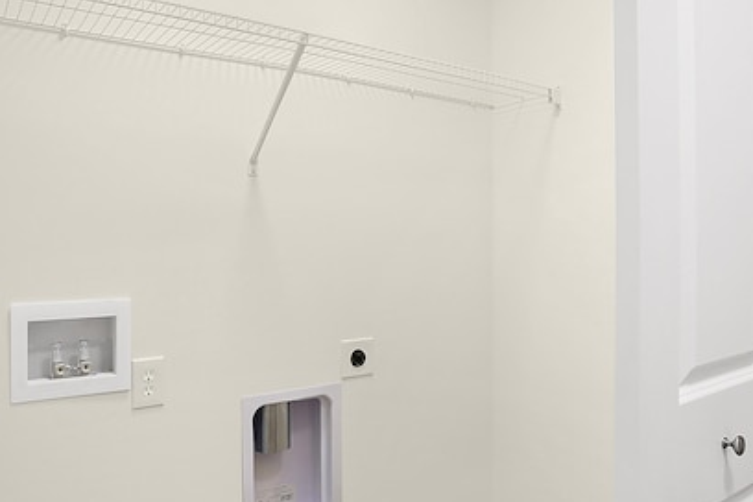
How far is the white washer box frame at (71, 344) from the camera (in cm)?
152.1
